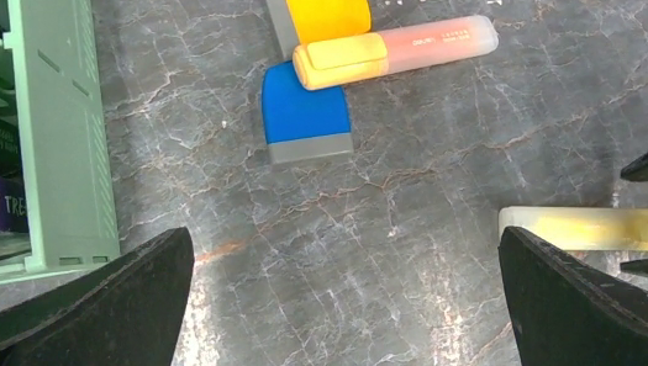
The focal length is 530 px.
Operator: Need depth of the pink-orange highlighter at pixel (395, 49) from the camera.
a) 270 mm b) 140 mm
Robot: a) 270 mm
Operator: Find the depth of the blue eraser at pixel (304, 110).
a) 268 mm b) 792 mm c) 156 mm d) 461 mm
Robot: a) 268 mm
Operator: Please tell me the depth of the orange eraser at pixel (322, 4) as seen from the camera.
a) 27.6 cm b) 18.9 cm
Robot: a) 27.6 cm
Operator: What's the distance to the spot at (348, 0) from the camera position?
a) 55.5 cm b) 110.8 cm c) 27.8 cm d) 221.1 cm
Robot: c) 27.8 cm
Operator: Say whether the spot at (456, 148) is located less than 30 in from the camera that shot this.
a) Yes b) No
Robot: a) Yes
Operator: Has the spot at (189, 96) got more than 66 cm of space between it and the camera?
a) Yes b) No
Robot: b) No
